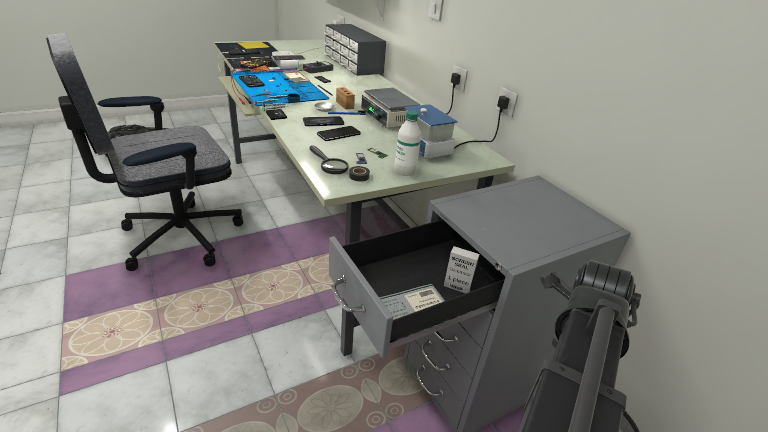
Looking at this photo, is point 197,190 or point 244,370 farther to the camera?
point 197,190

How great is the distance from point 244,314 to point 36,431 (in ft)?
2.369

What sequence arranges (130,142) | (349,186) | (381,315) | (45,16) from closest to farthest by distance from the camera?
(381,315) < (349,186) < (130,142) < (45,16)

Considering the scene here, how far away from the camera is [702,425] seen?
117.1 centimetres

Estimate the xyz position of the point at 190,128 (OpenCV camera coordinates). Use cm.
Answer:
(-95.1, -43.0, 213.9)

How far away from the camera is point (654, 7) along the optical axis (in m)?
1.059

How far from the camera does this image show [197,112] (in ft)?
11.549

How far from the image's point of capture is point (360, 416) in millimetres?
1471

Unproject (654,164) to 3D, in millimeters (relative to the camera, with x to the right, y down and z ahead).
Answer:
(707, -135, 1138)

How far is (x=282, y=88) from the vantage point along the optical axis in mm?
1903

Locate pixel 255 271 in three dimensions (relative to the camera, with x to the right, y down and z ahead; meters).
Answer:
(-0.597, 0.258, 2.021)

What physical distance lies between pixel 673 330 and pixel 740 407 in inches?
8.53

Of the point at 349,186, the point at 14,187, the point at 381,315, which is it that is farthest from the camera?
the point at 14,187

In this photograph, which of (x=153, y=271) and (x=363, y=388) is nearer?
(x=363, y=388)

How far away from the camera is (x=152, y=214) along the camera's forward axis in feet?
6.988

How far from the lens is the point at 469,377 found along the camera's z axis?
129.7 cm

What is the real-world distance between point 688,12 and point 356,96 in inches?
48.19

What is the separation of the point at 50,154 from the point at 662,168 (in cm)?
328.5

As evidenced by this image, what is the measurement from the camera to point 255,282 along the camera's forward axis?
196.1 centimetres

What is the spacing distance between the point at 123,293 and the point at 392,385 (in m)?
1.197

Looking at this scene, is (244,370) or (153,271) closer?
(244,370)

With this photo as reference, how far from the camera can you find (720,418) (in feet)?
3.695

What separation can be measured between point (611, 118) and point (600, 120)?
0.034 meters
